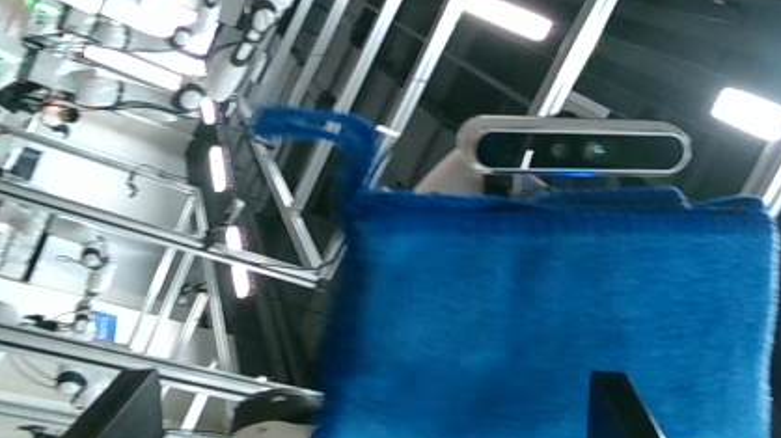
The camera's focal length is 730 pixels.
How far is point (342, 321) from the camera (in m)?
0.21
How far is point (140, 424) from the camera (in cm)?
14.1
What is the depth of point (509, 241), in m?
0.22
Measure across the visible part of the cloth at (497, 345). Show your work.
Physical size ≈ 14.4 cm
Opposite edges: (325, 345), (770, 345)
Size in the image = 770 − 325 = 445 px
